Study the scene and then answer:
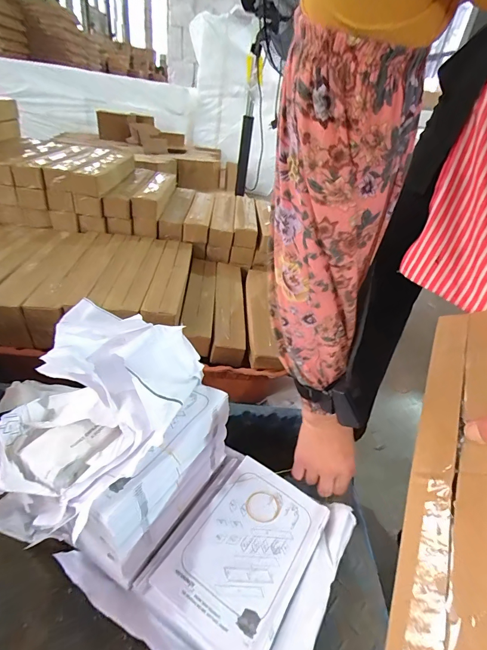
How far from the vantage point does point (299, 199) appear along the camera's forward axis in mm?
275

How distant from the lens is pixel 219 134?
8.034 feet

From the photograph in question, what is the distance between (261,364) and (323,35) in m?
0.622

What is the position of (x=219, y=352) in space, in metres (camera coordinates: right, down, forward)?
(-0.055, 0.063, 0.783)

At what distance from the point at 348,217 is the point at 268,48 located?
4.550 feet

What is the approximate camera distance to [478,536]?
0.244 m

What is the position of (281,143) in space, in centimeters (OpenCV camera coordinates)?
(3.0, -13.9, 26.9)

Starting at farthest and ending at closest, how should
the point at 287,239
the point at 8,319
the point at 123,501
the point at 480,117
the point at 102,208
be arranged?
the point at 102,208 → the point at 8,319 → the point at 480,117 → the point at 123,501 → the point at 287,239

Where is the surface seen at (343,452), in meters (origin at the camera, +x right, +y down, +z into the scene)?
(0.142, 0.182, 0.482)

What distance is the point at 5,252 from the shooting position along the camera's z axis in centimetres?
82.4

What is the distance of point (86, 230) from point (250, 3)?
1016 millimetres

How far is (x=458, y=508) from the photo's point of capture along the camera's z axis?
0.863 feet

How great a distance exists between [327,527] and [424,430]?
0.232m

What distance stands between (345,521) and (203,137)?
7.953ft

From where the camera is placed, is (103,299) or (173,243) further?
(173,243)

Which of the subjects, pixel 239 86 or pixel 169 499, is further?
pixel 239 86

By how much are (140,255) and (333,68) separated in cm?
81.7

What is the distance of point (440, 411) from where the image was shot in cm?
34.2

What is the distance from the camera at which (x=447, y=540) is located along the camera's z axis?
9.86 inches

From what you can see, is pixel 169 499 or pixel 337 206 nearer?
pixel 337 206

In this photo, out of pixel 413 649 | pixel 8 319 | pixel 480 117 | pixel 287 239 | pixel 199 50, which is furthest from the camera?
pixel 199 50

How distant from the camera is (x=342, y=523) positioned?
46.7 cm

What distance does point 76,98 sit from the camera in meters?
2.340
